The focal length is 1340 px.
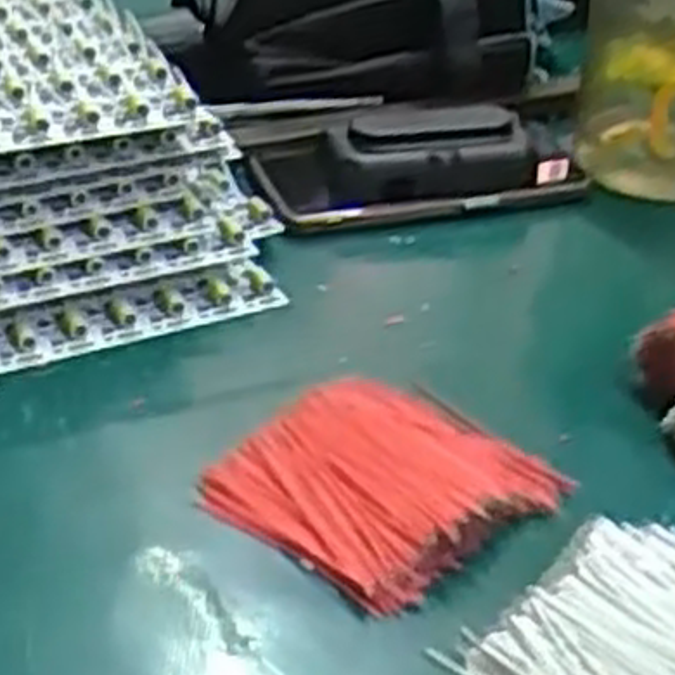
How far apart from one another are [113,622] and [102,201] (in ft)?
0.669

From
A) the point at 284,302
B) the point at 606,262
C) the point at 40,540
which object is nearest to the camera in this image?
the point at 40,540

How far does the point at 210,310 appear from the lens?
57.5 cm

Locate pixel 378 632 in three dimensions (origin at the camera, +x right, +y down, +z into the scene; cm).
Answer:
(1.3, 9.4, 43.4)

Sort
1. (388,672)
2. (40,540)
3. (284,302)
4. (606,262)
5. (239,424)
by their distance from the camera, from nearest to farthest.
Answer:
(388,672) < (40,540) < (239,424) < (284,302) < (606,262)

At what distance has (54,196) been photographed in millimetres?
563

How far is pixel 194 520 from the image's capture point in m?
0.471

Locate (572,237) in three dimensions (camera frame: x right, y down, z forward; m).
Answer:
(0.113, -0.048, 0.655)

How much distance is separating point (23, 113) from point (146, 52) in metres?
0.079

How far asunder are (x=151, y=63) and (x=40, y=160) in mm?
81

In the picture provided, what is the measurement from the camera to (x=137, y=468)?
1.620 ft

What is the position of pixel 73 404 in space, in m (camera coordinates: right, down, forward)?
(-0.103, 0.026, 0.518)

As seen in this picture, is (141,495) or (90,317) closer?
(141,495)

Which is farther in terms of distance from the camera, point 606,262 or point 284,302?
point 606,262

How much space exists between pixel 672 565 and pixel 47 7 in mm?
406

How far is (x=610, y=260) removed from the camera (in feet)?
2.126

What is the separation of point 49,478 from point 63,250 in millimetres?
112

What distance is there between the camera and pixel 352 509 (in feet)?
1.508

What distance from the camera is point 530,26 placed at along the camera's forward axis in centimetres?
74.8

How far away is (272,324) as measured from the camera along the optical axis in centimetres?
57.4

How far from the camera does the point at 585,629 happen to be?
415 mm

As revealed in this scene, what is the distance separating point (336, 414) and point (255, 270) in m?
0.120
